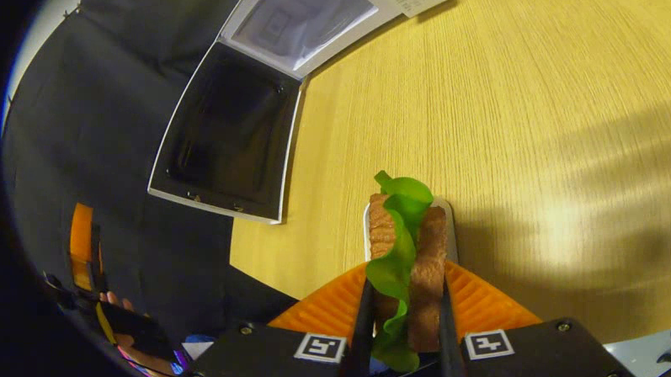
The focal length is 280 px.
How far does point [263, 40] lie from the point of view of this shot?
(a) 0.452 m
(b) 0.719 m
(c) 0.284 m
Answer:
a
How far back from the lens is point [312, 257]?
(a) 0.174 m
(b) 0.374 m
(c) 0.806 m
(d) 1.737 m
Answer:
b
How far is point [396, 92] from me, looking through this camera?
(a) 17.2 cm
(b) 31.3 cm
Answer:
b
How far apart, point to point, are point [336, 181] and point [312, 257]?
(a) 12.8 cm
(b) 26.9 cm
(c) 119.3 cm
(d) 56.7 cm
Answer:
a
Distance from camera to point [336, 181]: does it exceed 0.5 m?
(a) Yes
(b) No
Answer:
b
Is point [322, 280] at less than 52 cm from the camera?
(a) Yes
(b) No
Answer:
a
